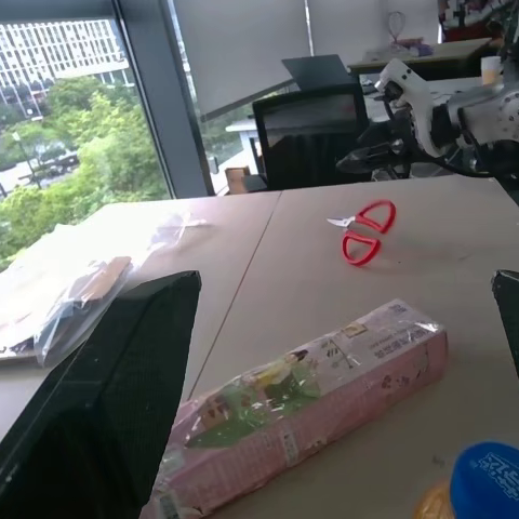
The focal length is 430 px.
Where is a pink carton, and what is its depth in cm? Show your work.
Position in the image: (235, 437)
Opposite edges: (263, 365), (310, 456)
Size in the image = √((310 − 263)² + (456 − 365)²) = 102 px
Physical size ≈ 7.1 cm
Depth = focal length × physical size ÷ size in the image = 430 × 7.1 ÷ 102 = 29.9 cm
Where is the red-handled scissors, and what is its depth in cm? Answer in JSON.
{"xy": [382, 227], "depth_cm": 56.9}
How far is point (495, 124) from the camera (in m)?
0.398
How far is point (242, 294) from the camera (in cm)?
49.8
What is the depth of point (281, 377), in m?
0.314
